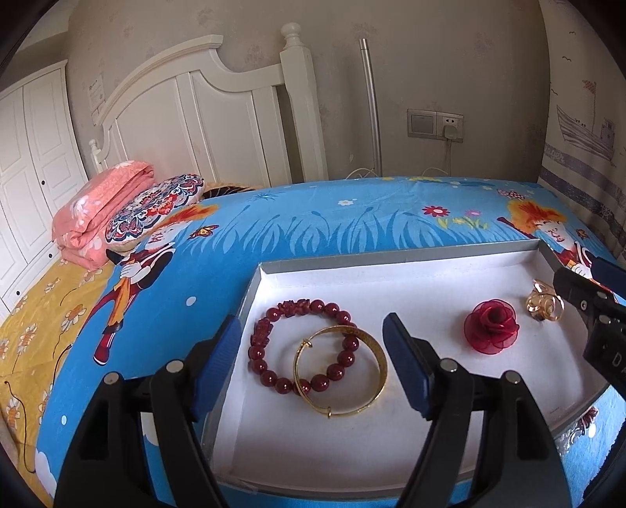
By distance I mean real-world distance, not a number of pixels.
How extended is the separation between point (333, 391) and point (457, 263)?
15.0 cm

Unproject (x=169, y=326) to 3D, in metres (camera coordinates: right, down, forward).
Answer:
(-0.140, 0.068, 0.199)

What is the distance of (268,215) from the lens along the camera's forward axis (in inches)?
13.21

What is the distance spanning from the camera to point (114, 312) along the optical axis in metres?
0.22

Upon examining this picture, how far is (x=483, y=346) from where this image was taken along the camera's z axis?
0.13 m

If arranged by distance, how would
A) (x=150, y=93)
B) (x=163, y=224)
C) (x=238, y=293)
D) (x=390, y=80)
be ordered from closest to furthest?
(x=238, y=293) → (x=163, y=224) → (x=390, y=80) → (x=150, y=93)

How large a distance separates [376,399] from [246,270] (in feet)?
0.60

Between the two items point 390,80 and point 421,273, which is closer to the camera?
point 421,273

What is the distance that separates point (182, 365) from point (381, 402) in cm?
11.6

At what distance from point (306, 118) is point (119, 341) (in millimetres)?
677

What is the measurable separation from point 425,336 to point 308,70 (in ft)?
2.29

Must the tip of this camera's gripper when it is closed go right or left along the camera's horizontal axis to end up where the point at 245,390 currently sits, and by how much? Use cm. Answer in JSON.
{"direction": "left", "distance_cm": 4.5}

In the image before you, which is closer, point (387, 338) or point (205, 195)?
point (387, 338)

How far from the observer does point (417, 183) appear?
360 mm

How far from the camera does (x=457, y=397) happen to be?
0.06 m

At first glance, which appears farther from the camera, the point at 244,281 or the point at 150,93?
the point at 150,93

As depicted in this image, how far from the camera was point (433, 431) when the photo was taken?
0.149 feet

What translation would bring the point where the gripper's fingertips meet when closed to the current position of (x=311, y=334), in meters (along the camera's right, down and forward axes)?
(0.000, 0.022, 0.042)

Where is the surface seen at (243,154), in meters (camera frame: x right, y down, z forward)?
(-0.237, -0.358, 0.763)

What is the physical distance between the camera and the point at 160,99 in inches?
26.94

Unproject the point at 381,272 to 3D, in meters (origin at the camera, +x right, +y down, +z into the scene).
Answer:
(0.058, 0.013, 0.195)

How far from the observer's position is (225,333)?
0.310ft

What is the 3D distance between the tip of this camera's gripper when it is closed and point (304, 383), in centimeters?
4.4

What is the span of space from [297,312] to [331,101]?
2.214 feet

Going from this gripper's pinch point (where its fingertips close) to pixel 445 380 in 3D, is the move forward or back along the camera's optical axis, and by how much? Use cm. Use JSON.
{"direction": "back", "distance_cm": 6.6}

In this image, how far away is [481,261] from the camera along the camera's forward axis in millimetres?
184

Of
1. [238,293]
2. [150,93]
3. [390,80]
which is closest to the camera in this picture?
[238,293]
